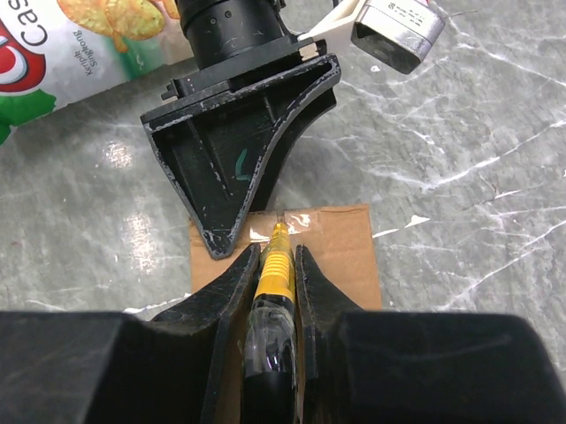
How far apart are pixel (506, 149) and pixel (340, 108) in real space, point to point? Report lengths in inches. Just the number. 7.7
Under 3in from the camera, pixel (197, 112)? No
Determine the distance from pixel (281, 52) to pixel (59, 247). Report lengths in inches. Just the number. 11.3
